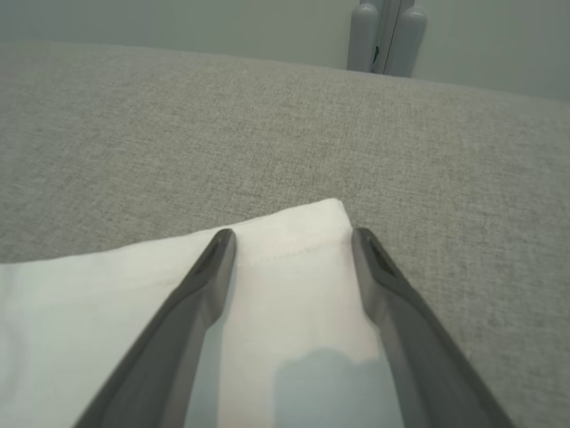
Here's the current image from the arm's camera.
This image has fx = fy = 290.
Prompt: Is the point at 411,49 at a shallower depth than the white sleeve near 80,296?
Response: No

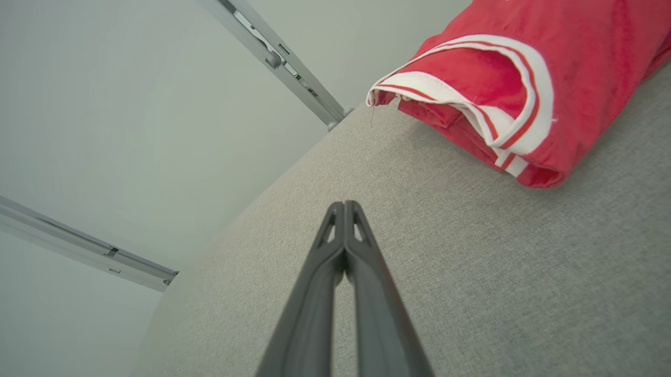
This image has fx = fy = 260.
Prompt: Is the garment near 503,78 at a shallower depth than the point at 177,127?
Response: Yes

